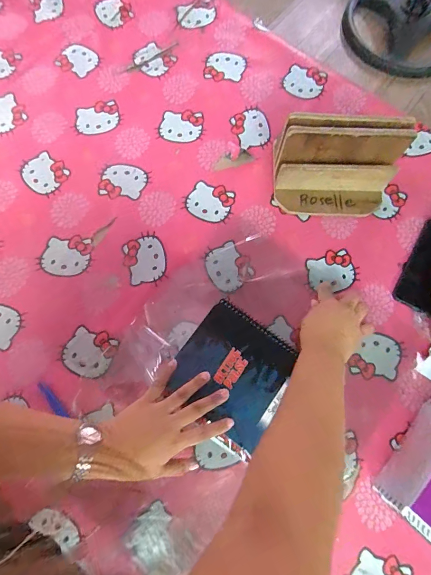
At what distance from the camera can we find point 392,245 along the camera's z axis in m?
0.577

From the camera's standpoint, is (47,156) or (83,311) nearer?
(83,311)

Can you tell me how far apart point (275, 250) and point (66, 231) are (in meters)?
0.358

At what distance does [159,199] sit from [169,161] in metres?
0.076

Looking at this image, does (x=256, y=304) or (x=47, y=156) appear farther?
(x=47, y=156)

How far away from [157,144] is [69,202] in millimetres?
192

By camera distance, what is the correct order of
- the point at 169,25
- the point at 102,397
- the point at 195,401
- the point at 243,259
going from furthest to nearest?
1. the point at 169,25
2. the point at 243,259
3. the point at 102,397
4. the point at 195,401

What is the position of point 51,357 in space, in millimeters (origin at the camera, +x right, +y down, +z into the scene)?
(-254, 108, 525)

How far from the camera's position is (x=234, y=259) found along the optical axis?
1.861 feet

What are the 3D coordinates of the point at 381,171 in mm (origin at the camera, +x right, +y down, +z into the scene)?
(267, -186, 543)

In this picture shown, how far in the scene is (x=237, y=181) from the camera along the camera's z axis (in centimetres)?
60.7

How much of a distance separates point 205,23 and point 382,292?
0.642 m

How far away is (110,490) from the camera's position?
480 mm

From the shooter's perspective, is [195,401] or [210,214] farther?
[210,214]

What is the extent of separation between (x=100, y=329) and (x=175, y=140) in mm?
369

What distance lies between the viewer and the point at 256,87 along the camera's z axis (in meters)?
0.658

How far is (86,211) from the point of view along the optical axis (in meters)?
0.589

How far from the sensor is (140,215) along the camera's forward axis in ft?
1.934

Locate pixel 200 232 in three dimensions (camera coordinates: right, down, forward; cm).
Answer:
(-2.7, -9.5, 58.3)

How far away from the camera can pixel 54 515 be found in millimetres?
464

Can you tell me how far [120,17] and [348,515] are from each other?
38.80 inches

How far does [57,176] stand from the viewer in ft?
1.980

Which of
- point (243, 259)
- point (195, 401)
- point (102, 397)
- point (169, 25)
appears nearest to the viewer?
point (195, 401)
